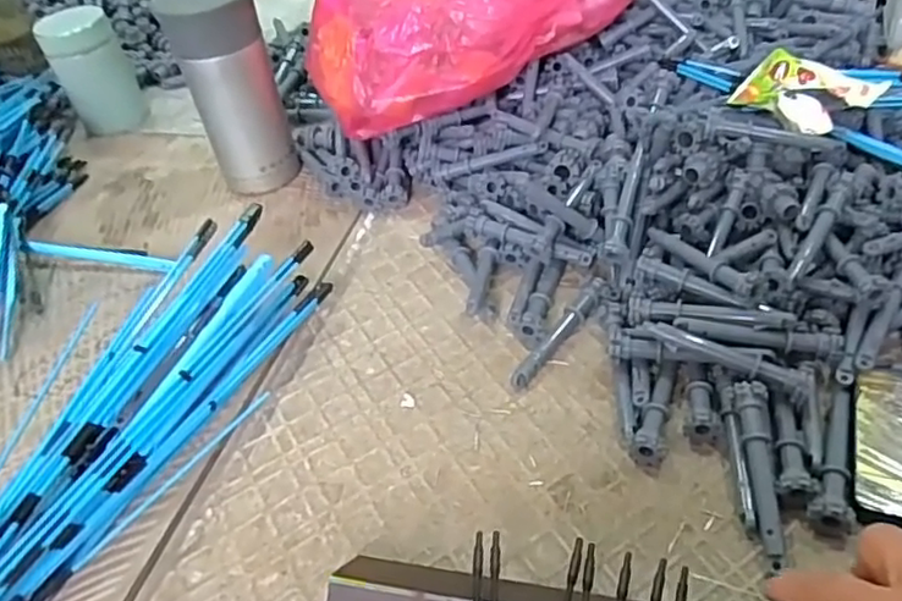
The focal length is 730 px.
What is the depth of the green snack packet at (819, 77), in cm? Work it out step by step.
Opposite edges: (748, 75), (884, 94)
Actual size ≈ 10.2 cm
Apparent size = √((884 - 748)² + (94 - 75)²) = 137 px
Distance = focal length · actual size / apparent size = 730 · 10.2 / 137 = 54.4 cm
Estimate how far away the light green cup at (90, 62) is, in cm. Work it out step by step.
Opposite edges: (62, 9), (127, 132)
Actual size ≈ 13.8 cm
Apparent size = √((127 - 62)² + (132 - 9)²) = 139 px
Distance = focal length · actual size / apparent size = 730 · 13.8 / 139 = 72.5 cm
